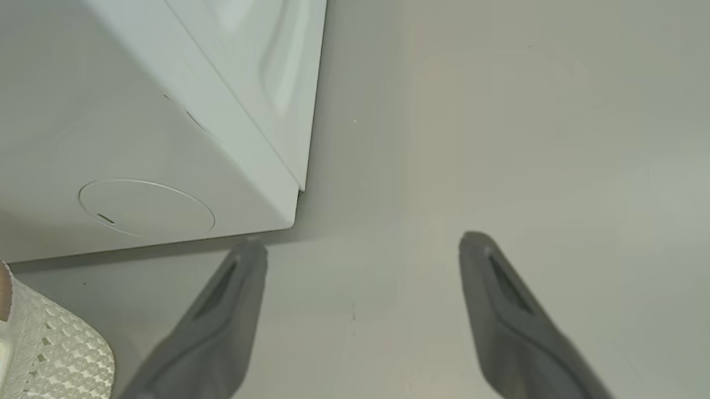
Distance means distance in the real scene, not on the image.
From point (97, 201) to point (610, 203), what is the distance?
1.357ft

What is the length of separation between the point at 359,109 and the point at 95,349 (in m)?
0.333

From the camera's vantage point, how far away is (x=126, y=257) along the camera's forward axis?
0.510 metres

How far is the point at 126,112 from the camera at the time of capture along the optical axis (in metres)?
0.302

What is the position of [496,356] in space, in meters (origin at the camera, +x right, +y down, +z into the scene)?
(0.025, 0.027, 0.084)

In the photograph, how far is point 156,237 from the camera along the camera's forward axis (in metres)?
0.455

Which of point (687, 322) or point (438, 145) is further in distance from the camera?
point (438, 145)

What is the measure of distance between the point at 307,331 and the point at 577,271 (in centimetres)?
21.6

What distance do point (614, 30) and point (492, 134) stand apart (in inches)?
6.63

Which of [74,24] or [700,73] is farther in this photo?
[700,73]

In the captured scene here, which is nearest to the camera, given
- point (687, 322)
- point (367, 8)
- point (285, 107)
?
point (687, 322)

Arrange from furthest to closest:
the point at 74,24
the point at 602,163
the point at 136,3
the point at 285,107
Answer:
the point at 285,107
the point at 602,163
the point at 136,3
the point at 74,24

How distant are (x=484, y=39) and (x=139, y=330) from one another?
453 mm

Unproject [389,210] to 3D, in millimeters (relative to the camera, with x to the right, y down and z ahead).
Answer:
(32, 10, 435)

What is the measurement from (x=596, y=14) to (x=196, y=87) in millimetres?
405

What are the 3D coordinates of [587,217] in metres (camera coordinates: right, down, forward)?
(0.183, 0.014, 0.377)

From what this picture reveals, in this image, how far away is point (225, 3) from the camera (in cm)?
36.5

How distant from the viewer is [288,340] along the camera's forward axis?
15.91 inches

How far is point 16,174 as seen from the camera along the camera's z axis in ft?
1.209

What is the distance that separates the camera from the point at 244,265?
0.098 meters

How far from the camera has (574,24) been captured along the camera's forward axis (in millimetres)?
483

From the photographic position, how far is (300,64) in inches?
19.22
